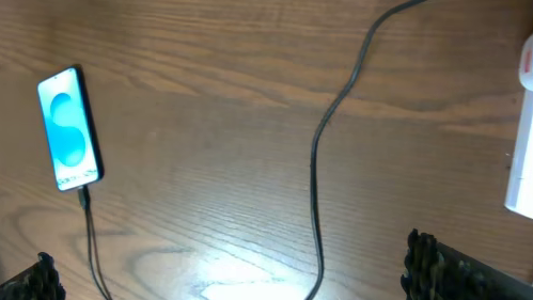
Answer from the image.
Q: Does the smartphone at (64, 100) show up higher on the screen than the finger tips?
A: yes
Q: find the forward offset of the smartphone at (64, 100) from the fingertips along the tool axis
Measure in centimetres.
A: 37.9 centimetres
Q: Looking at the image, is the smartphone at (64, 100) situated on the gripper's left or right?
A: left
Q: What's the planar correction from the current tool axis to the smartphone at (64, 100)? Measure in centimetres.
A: left: 21.3 centimetres, down: 5.9 centimetres
